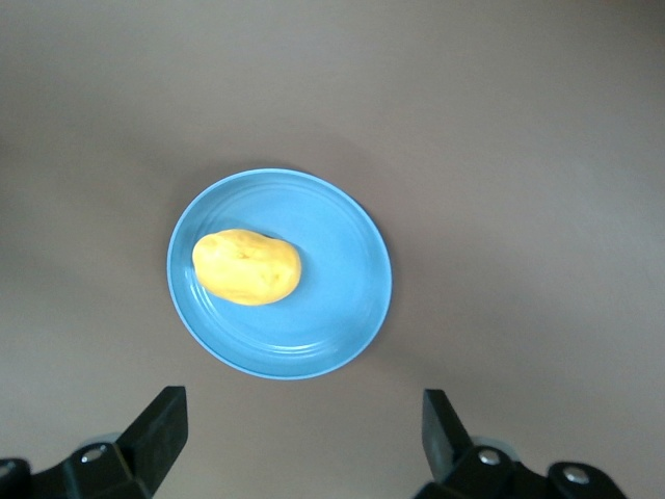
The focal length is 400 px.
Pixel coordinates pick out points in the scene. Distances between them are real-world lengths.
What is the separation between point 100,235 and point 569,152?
421 millimetres

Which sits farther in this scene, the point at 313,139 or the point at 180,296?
the point at 180,296

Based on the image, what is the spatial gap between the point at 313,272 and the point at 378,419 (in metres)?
0.17

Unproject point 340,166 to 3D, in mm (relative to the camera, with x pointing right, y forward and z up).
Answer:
(4, 341, 71)

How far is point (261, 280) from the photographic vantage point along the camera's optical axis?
32.2cm

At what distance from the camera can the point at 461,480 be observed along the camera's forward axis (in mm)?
95

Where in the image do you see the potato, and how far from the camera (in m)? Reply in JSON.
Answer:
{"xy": [247, 267], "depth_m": 0.319}

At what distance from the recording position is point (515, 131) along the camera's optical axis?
321 mm

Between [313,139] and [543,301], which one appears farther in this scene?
[543,301]

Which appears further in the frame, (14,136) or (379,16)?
(14,136)

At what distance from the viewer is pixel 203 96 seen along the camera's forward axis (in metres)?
0.33

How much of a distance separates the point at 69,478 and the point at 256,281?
0.23 meters

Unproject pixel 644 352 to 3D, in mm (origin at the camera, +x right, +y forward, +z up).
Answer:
(285, 367, -94)

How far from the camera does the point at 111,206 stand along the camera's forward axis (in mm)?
369

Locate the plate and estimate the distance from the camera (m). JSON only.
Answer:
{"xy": [337, 285], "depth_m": 0.365}

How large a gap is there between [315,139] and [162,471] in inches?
10.52

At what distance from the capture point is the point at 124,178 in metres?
0.36

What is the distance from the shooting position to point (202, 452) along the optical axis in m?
0.44

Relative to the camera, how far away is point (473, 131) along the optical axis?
0.32 metres
